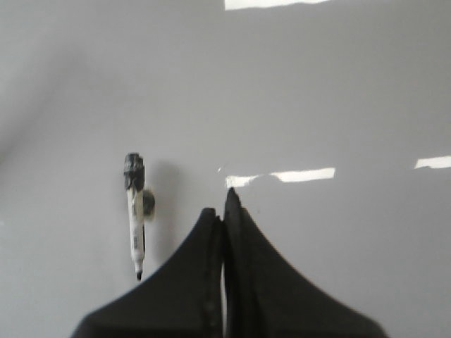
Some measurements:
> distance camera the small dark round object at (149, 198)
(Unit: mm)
The estimated depth of the small dark round object at (149, 198) from the camera is 368 mm.
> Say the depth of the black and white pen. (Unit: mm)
The estimated depth of the black and white pen from the camera is 354 mm.
